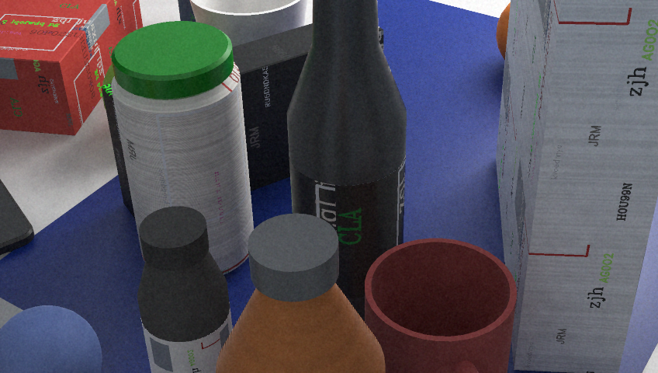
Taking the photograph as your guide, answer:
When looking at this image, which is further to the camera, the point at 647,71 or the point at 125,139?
the point at 125,139

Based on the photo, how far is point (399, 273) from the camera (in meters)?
0.476

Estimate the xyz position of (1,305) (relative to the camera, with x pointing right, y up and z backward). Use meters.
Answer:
(-0.179, -0.065, -0.529)

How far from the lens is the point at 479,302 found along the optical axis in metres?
0.480

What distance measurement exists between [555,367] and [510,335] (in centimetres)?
9.3

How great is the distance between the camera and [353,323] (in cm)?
33.7

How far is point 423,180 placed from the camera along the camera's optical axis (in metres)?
0.670

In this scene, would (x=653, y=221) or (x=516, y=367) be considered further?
(x=653, y=221)

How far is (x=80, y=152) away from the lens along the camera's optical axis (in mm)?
709

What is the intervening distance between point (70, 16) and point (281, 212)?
24.5 centimetres

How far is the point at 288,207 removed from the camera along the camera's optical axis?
649 mm

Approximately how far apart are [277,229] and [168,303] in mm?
130

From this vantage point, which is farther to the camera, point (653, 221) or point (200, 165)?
point (653, 221)

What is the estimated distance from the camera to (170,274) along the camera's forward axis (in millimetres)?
432

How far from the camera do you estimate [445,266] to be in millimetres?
478

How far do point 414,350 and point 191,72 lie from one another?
0.190 metres

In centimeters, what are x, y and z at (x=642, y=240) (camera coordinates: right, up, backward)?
(15.1, -2.6, -46.7)
